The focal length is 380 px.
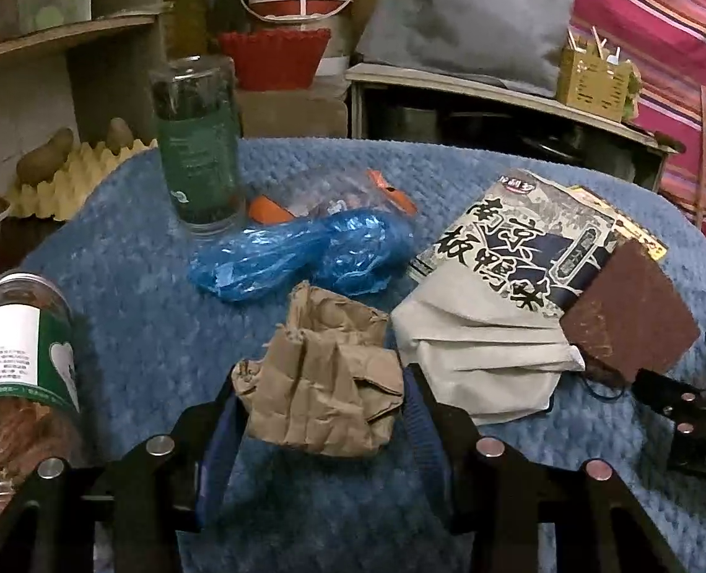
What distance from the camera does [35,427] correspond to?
94mm

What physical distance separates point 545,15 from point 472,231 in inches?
28.56

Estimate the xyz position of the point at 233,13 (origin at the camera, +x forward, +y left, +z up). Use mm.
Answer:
(765, 293, 701)

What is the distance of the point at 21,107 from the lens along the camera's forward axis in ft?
1.520

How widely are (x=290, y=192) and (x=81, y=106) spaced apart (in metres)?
0.705

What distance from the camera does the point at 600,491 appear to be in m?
0.059

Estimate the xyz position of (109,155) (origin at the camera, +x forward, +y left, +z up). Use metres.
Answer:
(0.584, 0.454, 0.247)

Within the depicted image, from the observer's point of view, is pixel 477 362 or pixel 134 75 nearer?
pixel 477 362

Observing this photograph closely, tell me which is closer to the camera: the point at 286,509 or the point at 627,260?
the point at 286,509

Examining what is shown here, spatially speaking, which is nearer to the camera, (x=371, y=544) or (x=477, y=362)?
(x=371, y=544)

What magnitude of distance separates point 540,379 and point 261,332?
0.140 meters

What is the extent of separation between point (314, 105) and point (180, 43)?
37.2 centimetres

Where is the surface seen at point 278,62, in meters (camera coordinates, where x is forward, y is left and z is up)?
(0.625, 0.134, 0.423)

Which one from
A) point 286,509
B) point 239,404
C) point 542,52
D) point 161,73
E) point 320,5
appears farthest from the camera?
point 320,5

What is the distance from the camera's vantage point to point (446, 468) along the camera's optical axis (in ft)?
0.242

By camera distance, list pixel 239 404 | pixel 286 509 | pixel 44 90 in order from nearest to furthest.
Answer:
pixel 239 404, pixel 286 509, pixel 44 90

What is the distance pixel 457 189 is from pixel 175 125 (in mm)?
242

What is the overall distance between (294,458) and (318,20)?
909 millimetres

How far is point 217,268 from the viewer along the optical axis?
20.0 cm

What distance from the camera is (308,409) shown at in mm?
105

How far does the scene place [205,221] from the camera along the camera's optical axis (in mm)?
260

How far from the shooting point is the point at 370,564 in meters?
0.109

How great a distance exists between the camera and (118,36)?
1.686 ft
